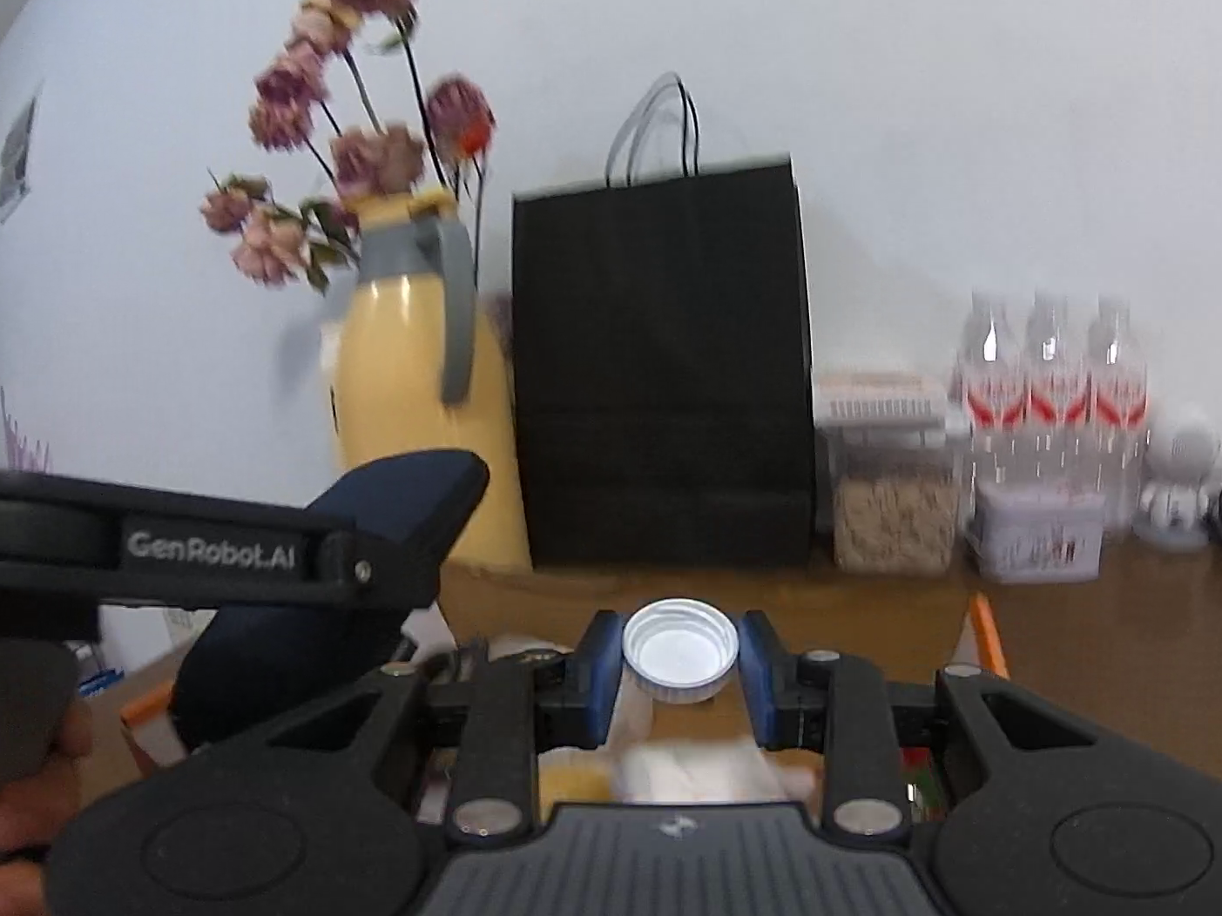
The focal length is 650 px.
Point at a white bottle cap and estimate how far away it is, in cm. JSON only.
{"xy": [682, 650], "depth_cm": 12.2}
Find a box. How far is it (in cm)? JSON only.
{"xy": [989, 628], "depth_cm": 24.8}
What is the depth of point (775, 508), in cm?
51.4
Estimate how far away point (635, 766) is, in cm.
18.4
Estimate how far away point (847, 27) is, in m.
0.506
